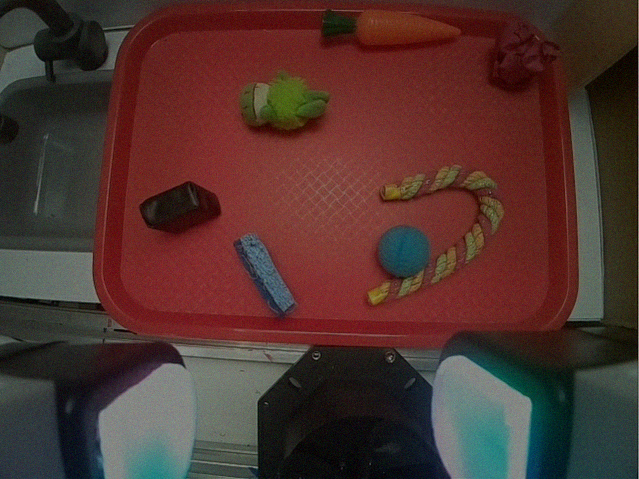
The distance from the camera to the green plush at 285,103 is 27 cm.
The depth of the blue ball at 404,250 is 26 cm.
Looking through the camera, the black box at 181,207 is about 26 cm away.
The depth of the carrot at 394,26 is 29 cm.
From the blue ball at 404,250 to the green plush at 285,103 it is 15 cm.
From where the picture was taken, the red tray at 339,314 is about 29 cm away.
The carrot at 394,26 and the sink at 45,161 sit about 36 cm from each other.
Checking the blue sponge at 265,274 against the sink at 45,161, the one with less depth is the blue sponge.
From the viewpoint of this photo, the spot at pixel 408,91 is 30 cm away.
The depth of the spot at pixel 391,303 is 29 cm.
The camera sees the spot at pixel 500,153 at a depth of 29 cm.
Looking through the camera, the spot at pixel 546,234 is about 29 cm away.
